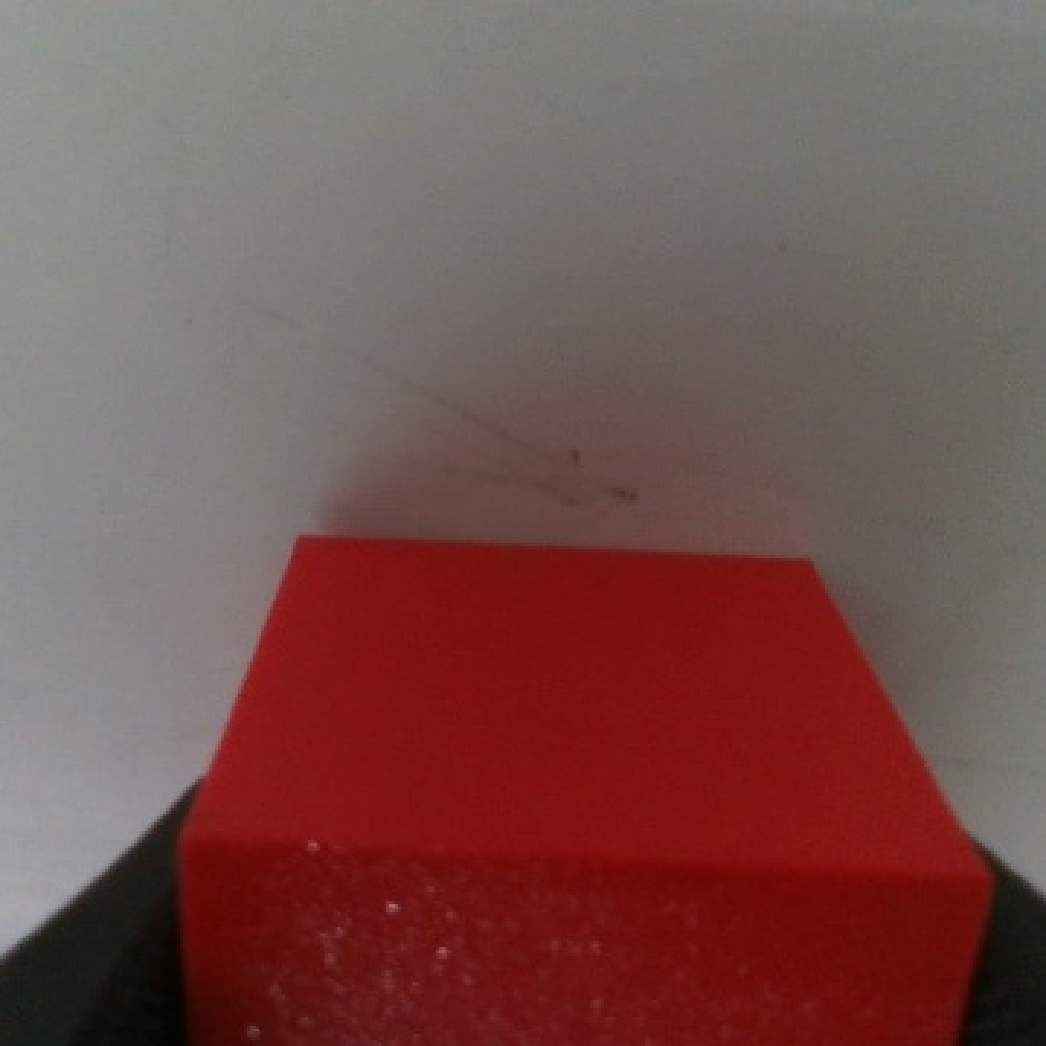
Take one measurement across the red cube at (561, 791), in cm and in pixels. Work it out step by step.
Actual size ~ 4.8 cm
Endpoints: (199, 791), (939, 791)
Apparent size = 939 - 199 = 740 px
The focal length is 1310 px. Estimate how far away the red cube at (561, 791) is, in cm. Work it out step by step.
Distance from the camera = focal length * actual size / apparent size = 1310 * 4.8 / 740 = 8.5 cm
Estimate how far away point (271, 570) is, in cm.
12.1
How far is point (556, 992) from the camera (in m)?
0.082
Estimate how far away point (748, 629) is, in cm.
10.5
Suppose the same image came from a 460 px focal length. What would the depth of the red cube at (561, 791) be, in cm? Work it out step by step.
Distance from the camera = focal length * actual size / apparent size = 460 * 4.8 / 740 = 3.0 cm
